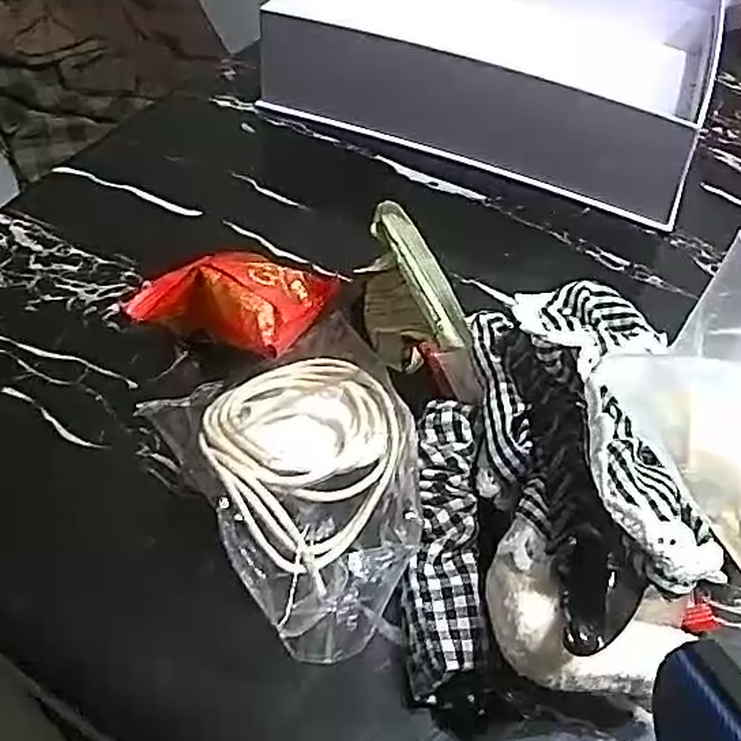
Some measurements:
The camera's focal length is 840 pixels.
I'm curious how wide the red snack packet located at (247, 303) is. Use inches. Use a full sentence.
Answer:
The real width of the red snack packet located at (247, 303) is roughly 1.3 in.
In this picture, how far from the camera is the white box, in inches? Use a full sentence.
Answer:
From where the picture was taken, the white box is about 19.8 in away.
Find the distance between the red snack packet located at (247, 303) and the camera. Use inches. Use a full sentence.
Answer:
Looking through the camera, the red snack packet located at (247, 303) is about 11.4 in away.
